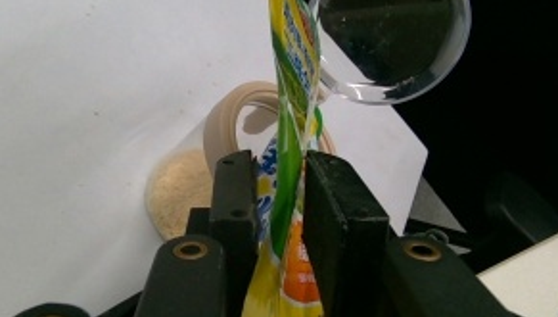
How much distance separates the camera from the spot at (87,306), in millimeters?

About 208 millimeters

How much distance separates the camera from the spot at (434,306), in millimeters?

About 62 millimeters

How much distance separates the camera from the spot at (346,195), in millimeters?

About 87 millimeters

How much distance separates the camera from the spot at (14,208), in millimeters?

About 205 millimeters

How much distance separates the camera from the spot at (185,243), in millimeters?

About 75 millimeters

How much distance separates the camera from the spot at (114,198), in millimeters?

About 242 millimeters

